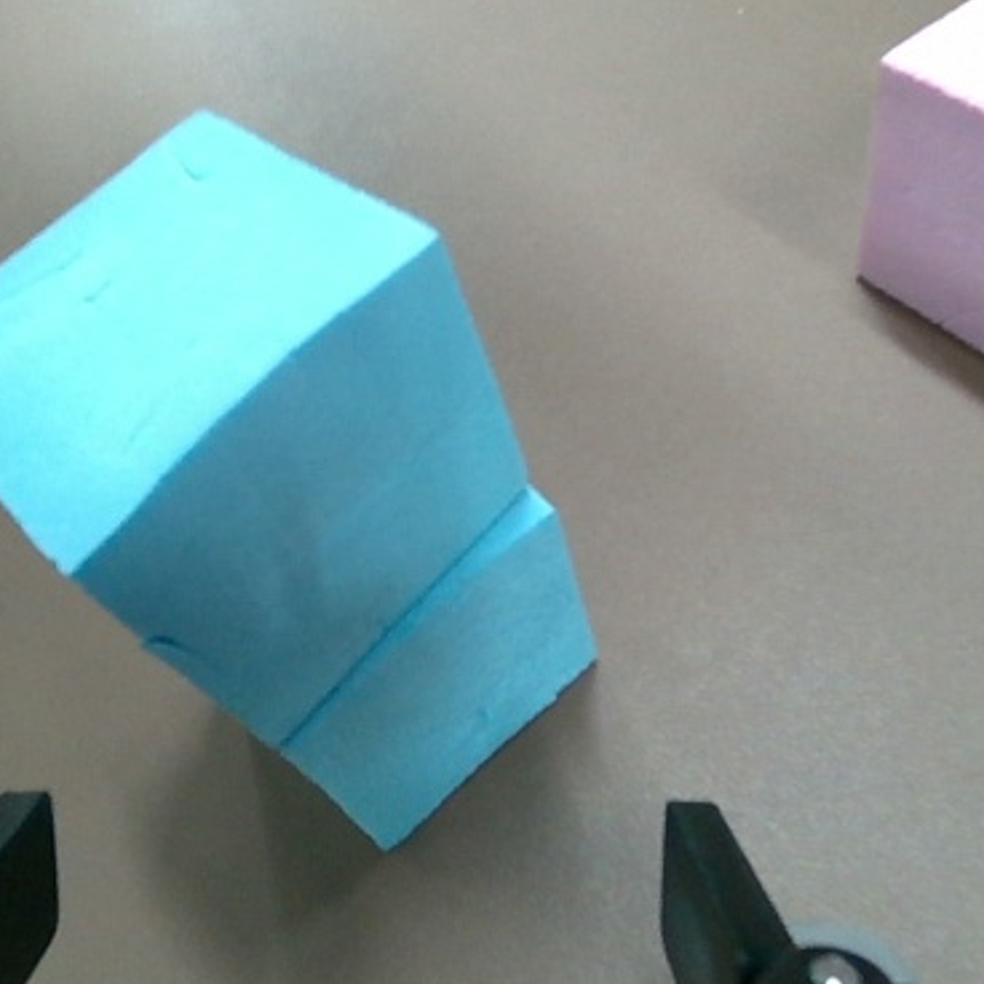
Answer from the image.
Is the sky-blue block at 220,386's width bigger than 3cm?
yes
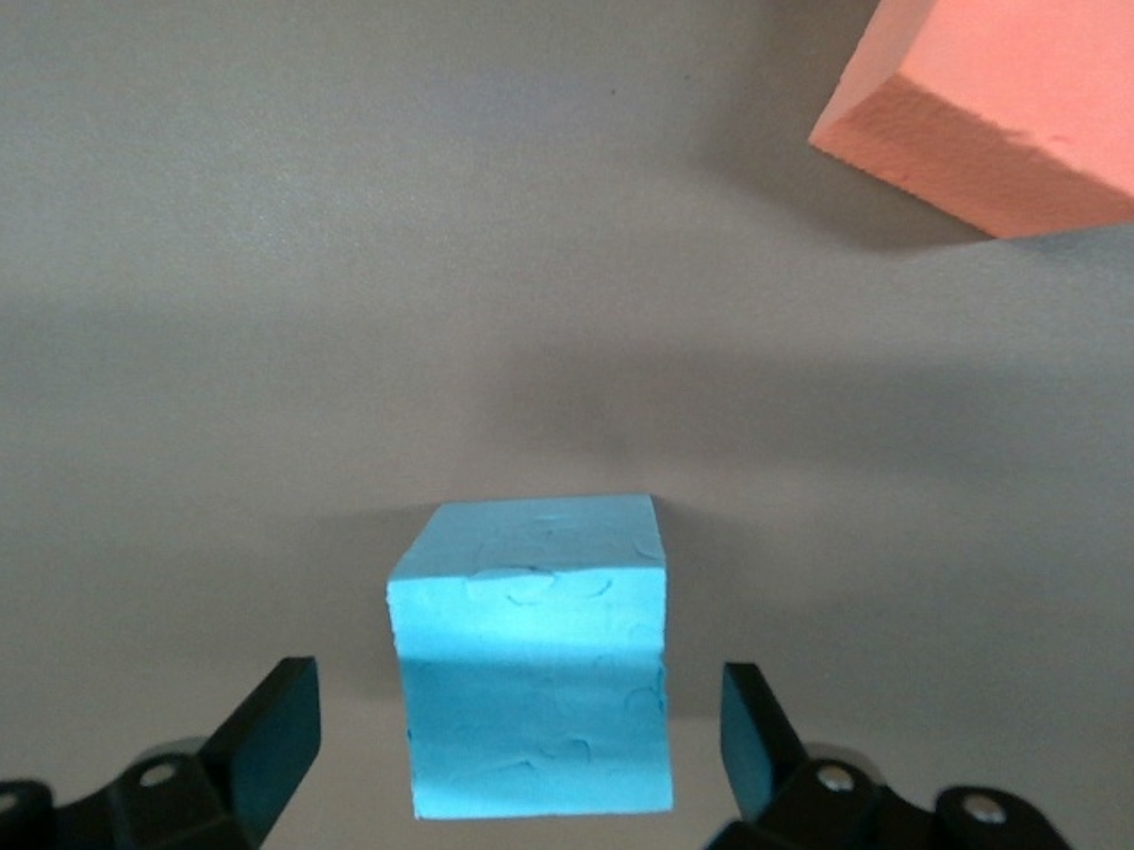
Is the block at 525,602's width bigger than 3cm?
yes
